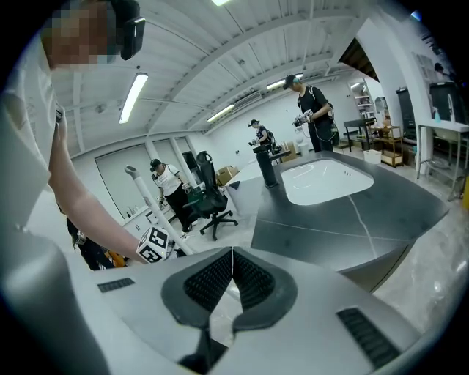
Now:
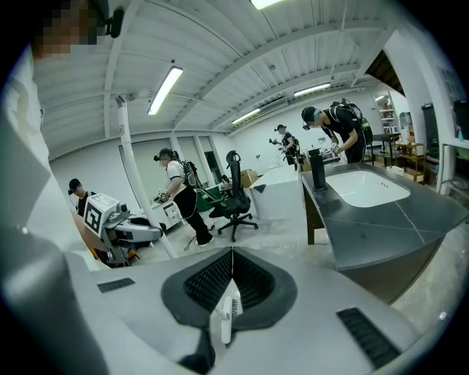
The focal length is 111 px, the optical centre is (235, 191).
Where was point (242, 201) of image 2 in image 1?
[218, 200]
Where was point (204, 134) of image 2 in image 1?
[180, 135]
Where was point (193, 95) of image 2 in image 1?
[163, 98]
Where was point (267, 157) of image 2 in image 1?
[247, 151]
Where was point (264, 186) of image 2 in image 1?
[239, 182]
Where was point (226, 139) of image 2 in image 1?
[203, 137]
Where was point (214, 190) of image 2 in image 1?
[196, 190]
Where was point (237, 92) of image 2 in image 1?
[208, 90]
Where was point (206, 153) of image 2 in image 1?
[184, 154]
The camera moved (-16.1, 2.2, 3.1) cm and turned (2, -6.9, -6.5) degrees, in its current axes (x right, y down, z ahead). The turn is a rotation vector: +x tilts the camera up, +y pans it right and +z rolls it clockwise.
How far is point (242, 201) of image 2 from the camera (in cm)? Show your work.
Match in image 1: (218, 200)
Lens distortion: small
Corrected for the turn = (218, 200) rotated by (-2, 6.9, 6.5) degrees = (230, 203)
Disparity in x = 230 - 242 = -12 px
Pixels from centre = 230 - 235 = -5 px
Depth = (focal length * move right - pixels from centre * move ahead) / disparity = (111 * (-16.1) - (-5) * 3.1) / (-12) = (-1787.1 - (-15.5)) / (-12) = -1771.6 / (-12) = 147.6 cm
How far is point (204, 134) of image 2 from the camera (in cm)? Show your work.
Match in image 1: (180, 135)
Lens distortion: too large to triangulate
Depth by eye ≈ 393.6 cm
